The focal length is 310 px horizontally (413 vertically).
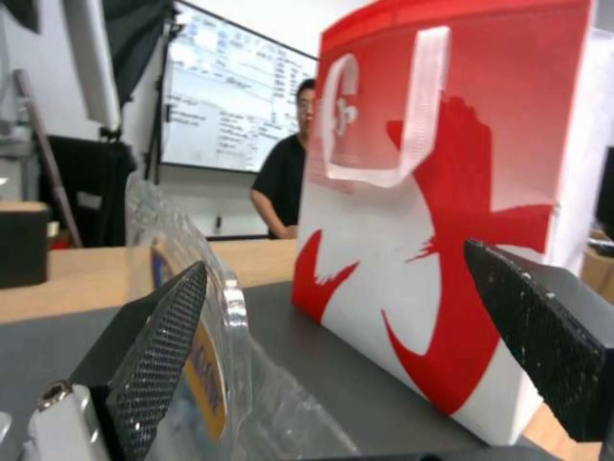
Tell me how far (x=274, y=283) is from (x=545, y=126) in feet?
1.164

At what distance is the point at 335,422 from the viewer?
9.50 inches

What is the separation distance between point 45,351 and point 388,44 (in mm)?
372

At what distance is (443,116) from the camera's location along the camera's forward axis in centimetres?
25.7

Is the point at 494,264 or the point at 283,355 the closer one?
the point at 494,264

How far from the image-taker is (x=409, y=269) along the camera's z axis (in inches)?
11.68

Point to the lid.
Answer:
(236, 326)

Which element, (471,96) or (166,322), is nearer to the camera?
(166,322)

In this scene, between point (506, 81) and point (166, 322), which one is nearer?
point (166, 322)

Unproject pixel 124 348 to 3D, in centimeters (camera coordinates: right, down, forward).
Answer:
(-4.5, 2.0, 7.6)

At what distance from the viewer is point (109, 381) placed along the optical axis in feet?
0.220

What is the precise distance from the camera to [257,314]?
0.380 m

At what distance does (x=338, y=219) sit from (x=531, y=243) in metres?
0.182

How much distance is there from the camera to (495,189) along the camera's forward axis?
24.1 cm

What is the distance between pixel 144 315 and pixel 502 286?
106mm

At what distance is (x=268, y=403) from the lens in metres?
0.252

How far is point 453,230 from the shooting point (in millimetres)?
263

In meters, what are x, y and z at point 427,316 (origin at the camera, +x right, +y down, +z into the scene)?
(0.107, 0.053, 0.288)
